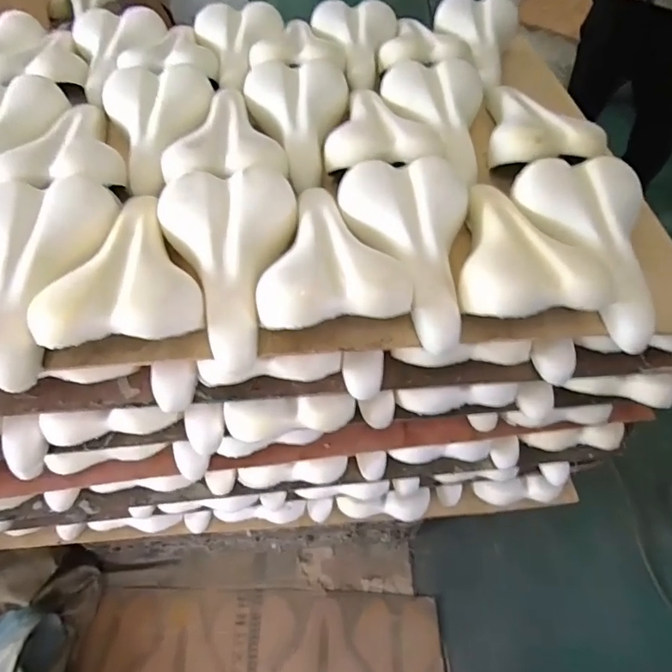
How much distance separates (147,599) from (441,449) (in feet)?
2.958

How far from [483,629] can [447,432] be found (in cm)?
68.6

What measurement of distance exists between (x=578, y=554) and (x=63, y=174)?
49.27 inches

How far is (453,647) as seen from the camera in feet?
3.774

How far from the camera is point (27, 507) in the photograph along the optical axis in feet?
2.444

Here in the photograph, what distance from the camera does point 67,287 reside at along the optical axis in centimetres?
49.3

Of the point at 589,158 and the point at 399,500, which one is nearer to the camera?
the point at 589,158

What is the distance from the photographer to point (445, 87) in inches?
29.38

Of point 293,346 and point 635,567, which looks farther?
point 635,567

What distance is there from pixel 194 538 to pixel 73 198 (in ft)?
3.030

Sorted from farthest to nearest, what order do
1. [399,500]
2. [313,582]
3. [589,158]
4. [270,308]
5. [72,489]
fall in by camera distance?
1. [313,582]
2. [399,500]
3. [72,489]
4. [589,158]
5. [270,308]

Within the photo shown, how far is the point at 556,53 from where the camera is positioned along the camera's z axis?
2329mm

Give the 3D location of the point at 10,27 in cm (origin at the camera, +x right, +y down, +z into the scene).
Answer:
(-55.7, -52.9, 86.5)

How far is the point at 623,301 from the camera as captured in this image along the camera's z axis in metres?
0.529

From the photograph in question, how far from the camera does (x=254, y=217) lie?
1.895 feet

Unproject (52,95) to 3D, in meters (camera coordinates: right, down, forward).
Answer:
(-0.437, -0.372, 0.780)

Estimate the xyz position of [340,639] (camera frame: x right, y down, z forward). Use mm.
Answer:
(12, 690, 1165)

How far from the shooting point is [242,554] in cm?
127.0

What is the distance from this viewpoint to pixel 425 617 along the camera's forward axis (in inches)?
46.24

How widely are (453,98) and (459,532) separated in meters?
0.959

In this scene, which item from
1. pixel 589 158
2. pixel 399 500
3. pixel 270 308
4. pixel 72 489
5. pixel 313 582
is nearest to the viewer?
pixel 270 308

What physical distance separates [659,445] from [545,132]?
108.8 centimetres

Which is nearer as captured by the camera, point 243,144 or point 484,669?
point 243,144
